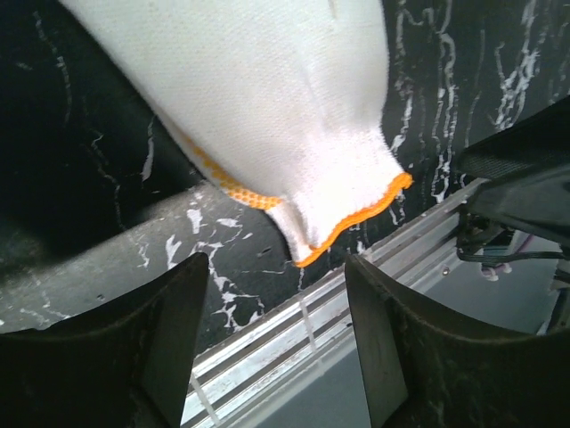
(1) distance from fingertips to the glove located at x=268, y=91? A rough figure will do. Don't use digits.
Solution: Eight centimetres
